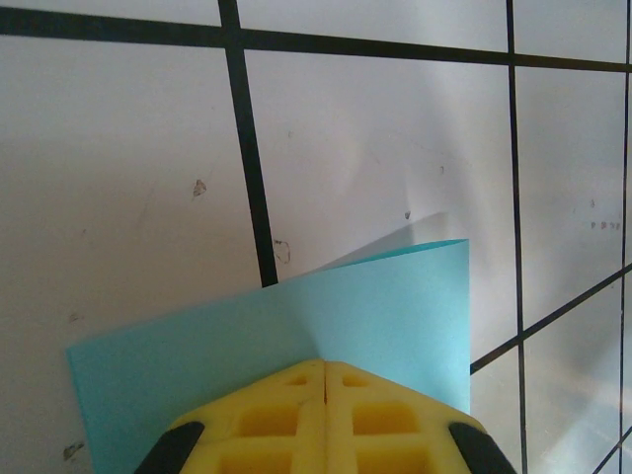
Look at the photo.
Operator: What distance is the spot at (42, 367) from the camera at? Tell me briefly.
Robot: About 63 millimeters.
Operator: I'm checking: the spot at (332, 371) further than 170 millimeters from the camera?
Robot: Nope.
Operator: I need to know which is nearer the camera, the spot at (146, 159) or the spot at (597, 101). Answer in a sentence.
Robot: That's the spot at (146, 159).
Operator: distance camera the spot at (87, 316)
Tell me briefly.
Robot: Roughly 66 millimeters from the viewpoint.
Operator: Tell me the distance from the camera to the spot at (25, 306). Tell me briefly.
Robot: About 61 millimeters.
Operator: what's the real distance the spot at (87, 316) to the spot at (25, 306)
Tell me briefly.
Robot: 9 millimeters or so.
